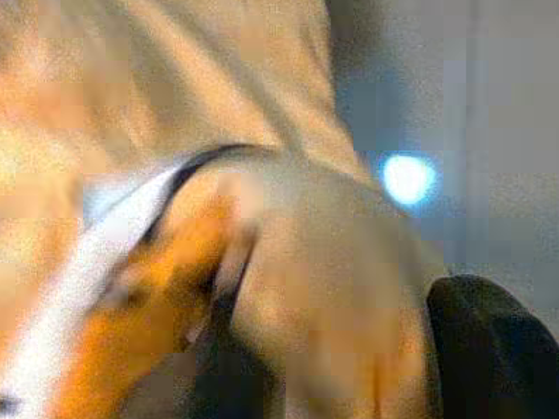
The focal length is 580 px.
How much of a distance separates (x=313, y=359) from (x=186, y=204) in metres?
0.031

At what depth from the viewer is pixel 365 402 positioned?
2.89 inches

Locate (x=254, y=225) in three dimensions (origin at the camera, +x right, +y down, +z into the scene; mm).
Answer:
(-3, 2, 78)

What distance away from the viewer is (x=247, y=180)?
84 millimetres

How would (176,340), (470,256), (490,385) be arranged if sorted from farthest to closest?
(470,256) > (176,340) > (490,385)

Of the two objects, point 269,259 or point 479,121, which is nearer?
point 269,259

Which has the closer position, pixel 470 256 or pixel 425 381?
pixel 425 381

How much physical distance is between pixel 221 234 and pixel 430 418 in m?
0.038

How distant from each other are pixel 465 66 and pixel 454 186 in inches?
6.57

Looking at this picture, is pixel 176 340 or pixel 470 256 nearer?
pixel 176 340

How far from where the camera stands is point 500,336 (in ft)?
0.230

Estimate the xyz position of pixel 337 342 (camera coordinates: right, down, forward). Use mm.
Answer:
(7, 17, 73)

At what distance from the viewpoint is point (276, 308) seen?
2.80 inches

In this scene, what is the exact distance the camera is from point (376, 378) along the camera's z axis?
0.243 ft

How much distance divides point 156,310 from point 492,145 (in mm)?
683

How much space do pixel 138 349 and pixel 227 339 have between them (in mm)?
28

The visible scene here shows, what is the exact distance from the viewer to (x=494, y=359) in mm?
68

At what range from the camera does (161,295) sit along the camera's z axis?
8.7 centimetres

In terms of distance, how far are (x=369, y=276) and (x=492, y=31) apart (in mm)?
770

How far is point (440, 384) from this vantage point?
0.076 m

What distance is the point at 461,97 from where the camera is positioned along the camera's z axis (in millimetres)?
737

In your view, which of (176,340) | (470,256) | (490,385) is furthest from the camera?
(470,256)

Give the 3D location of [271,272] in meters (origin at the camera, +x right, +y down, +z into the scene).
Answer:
(-0.001, 0.008, 0.073)
